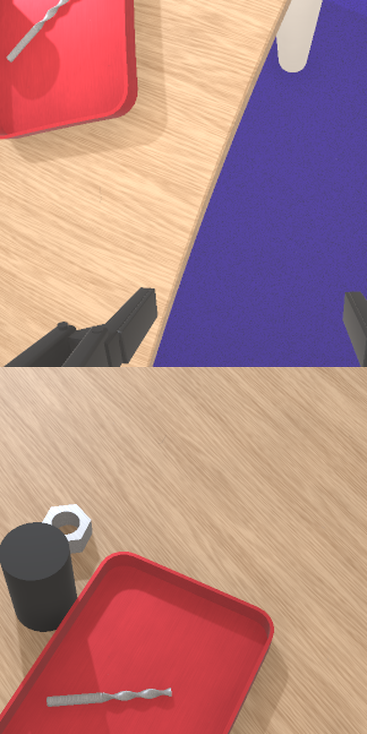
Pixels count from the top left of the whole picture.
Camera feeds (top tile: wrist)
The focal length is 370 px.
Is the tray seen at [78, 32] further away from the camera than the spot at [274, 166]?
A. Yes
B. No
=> B.
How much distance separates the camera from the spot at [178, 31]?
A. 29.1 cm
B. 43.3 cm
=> A.
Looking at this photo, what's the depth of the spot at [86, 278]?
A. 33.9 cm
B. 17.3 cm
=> A.
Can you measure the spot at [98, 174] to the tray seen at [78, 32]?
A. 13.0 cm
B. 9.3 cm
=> A.
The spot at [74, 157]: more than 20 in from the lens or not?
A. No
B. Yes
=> A.
